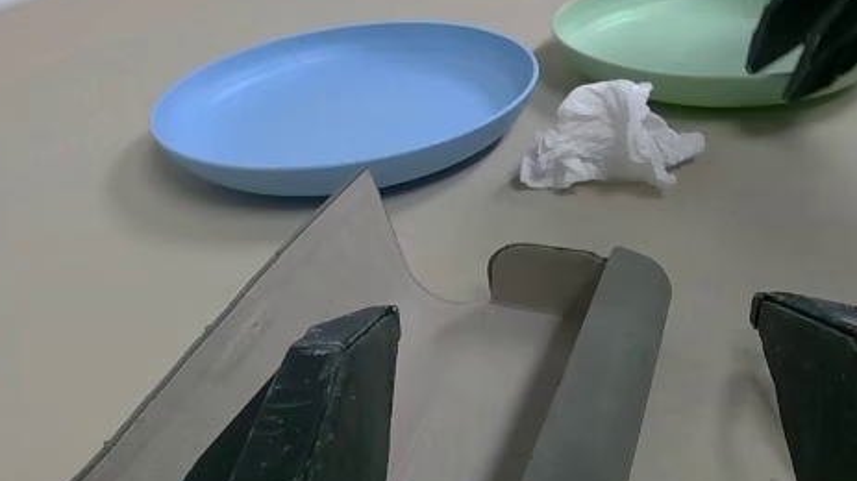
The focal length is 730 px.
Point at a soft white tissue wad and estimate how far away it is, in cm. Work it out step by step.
Pixel: (608, 137)
Opposite edges: (611, 82), (613, 180)
Size in pixels = sqrt((613 - 611)^2 + (180 - 82)^2) = 98 px
Physical size ≈ 3.9 cm
Distance = focal length * physical size / size in pixels = 730 * 3.9 / 98 = 29.1 cm
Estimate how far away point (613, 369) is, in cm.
17.0
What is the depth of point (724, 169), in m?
0.30
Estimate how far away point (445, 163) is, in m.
0.30
